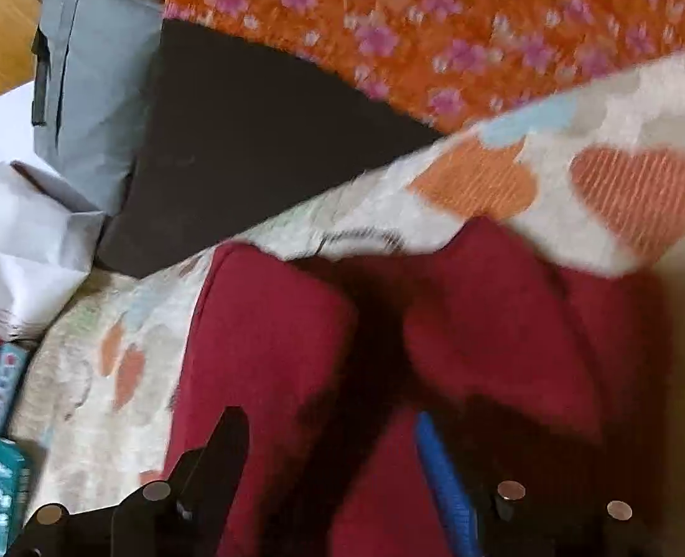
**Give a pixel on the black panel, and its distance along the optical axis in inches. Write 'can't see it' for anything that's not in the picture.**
(249, 139), 14.5 inches

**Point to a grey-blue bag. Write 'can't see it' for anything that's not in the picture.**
(93, 81)

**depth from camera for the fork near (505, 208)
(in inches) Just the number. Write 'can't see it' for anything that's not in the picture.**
can't see it

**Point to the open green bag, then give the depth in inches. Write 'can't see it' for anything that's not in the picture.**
can't see it

